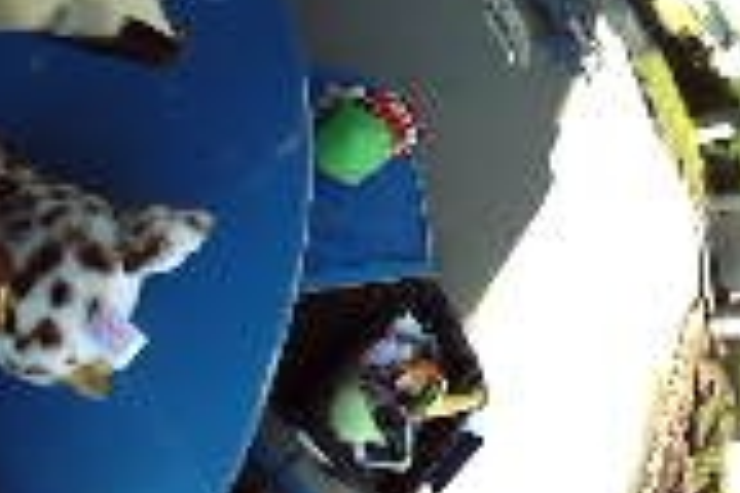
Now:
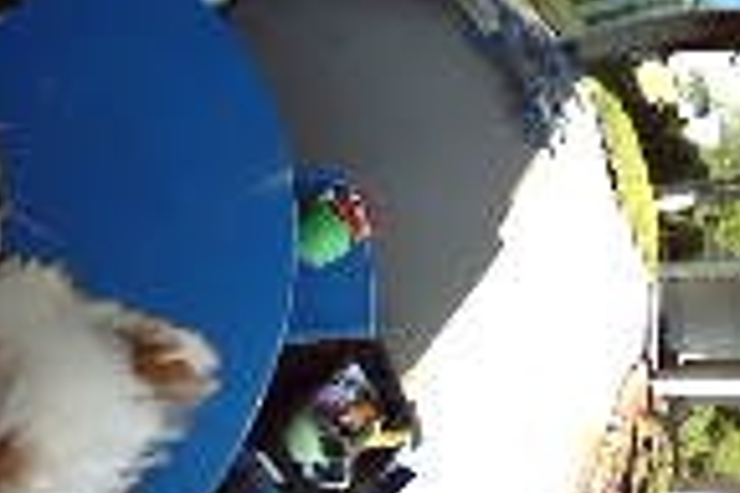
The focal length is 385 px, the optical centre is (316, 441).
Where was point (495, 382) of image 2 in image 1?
[560, 328]
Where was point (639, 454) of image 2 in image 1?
[703, 401]
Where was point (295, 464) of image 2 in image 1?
[343, 445]
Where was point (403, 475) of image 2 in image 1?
[470, 442]
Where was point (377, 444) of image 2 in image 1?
[443, 410]
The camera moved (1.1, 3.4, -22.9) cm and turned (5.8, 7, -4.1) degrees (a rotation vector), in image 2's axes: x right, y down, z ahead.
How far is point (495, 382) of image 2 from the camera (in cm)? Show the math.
Match in image 1: (560, 328)
Lens distortion: too large to triangulate
Depth by eye: about 240.4 cm
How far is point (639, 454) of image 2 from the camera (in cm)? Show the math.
Match in image 1: (703, 401)
Lens distortion: too large to triangulate
Depth by eye: about 529.8 cm
